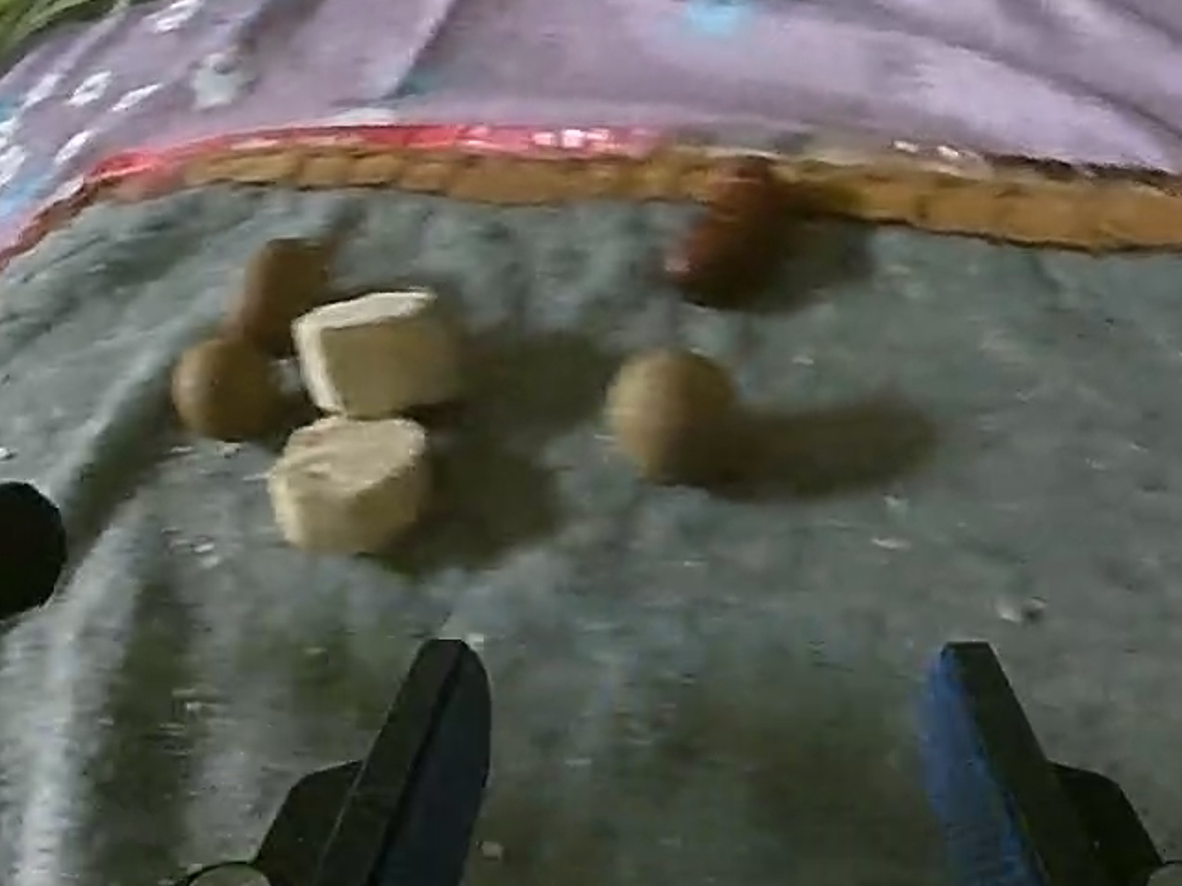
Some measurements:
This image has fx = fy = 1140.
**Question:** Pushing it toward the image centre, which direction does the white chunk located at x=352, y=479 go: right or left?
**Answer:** right

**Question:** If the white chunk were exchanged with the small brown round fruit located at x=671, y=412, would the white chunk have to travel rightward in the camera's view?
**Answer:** yes

